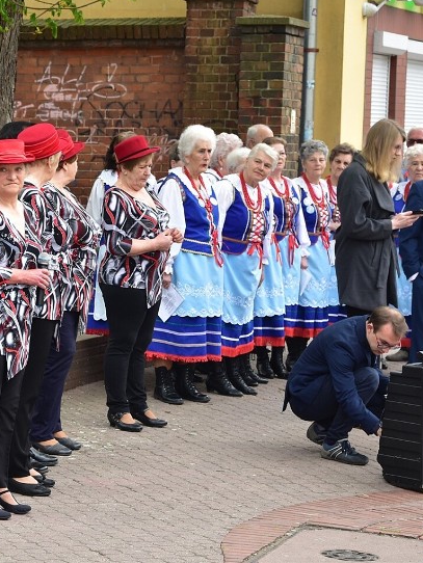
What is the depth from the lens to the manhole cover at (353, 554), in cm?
652.3
